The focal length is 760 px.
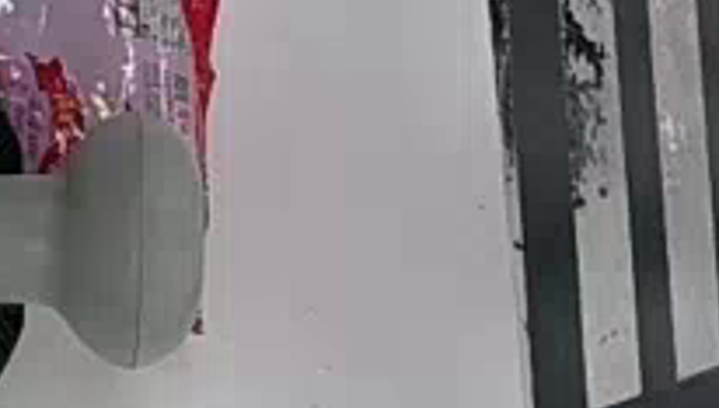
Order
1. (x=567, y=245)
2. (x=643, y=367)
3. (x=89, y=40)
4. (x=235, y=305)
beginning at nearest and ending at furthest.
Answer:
1. (x=89, y=40)
2. (x=235, y=305)
3. (x=567, y=245)
4. (x=643, y=367)

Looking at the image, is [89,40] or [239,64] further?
[239,64]

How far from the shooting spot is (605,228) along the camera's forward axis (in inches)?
100.46

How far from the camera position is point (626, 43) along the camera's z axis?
282.9 centimetres

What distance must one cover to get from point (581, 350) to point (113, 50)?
2269 mm

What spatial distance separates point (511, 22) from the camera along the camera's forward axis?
2210 mm

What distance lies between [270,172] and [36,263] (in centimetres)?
21.4

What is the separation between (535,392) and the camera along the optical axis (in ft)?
6.95

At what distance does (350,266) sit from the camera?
0.43 m

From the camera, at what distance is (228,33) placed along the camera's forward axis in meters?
0.38

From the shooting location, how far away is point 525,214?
2.17m

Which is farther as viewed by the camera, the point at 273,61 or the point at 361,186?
the point at 361,186

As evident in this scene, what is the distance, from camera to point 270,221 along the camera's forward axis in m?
0.39

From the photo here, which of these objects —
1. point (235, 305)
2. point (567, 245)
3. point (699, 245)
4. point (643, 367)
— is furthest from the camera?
point (699, 245)

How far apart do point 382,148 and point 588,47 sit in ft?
7.51

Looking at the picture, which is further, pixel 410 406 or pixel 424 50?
pixel 424 50

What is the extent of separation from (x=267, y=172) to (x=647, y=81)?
281.1 centimetres

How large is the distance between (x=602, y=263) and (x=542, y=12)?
80.6 cm

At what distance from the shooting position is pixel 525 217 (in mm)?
2163

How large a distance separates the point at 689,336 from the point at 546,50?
4.503ft

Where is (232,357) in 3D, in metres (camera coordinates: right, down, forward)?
(-0.062, 0.074, 0.360)

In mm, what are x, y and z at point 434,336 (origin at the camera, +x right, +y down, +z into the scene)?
(46, 84, 486)

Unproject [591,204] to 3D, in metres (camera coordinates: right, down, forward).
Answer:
(0.716, 0.003, 2.495)
